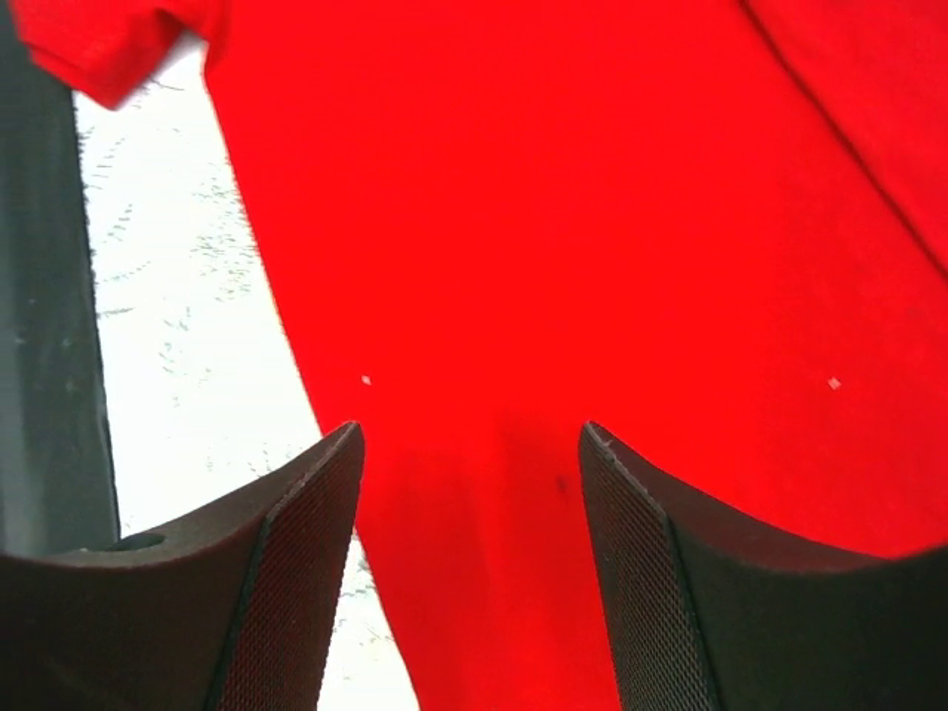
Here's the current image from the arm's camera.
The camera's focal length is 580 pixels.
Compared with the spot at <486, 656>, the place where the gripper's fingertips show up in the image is higher.
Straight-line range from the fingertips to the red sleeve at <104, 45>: 29.3 cm.
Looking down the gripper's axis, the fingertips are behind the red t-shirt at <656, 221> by 12.5 cm.
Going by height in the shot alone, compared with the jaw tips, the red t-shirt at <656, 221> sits higher.
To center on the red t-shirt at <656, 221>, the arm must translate right.
